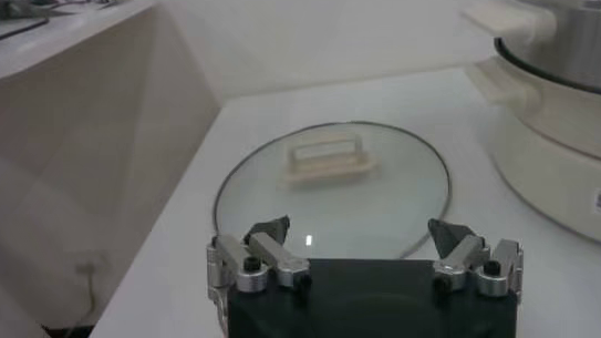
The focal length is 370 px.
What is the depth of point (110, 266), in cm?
95.2
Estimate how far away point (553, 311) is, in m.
0.280
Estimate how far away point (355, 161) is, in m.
0.422
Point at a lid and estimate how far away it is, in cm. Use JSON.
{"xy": [354, 176], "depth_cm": 45.0}
